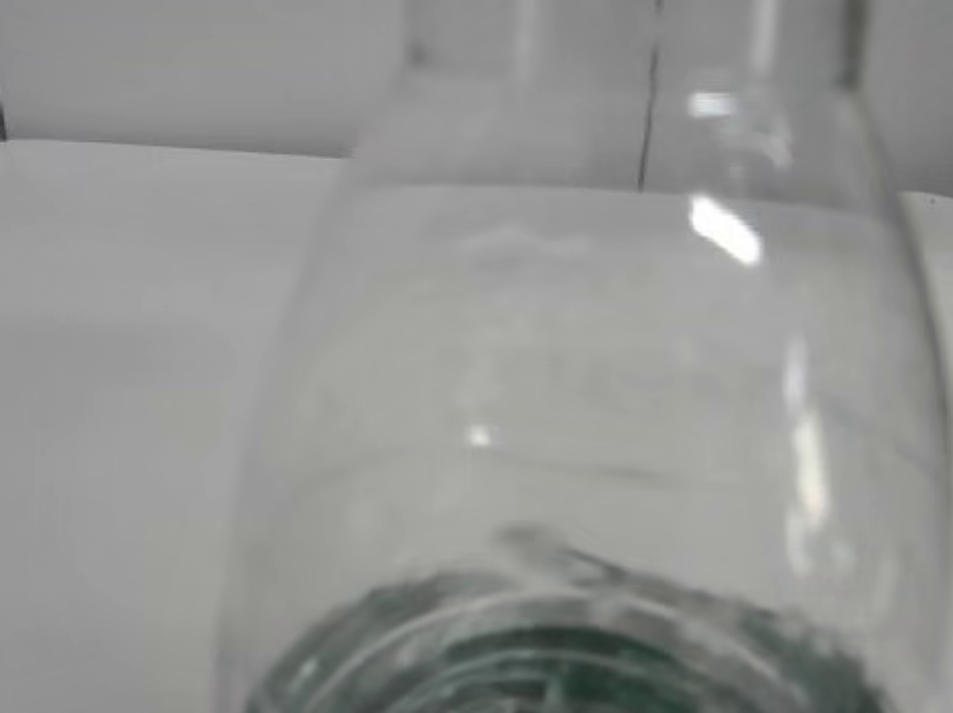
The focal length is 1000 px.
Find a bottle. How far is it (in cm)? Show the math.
Location: (537, 411)
Endpoints: (242, 487), (949, 487)
Apparent size = 949 − 242 = 707 px
Actual size ≈ 22.4 cm
Depth = focal length × actual size ÷ apparent size = 1000 × 22.4 ÷ 707 = 31.7 cm
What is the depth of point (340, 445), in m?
0.32
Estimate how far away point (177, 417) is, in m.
0.33
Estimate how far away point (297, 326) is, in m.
0.40
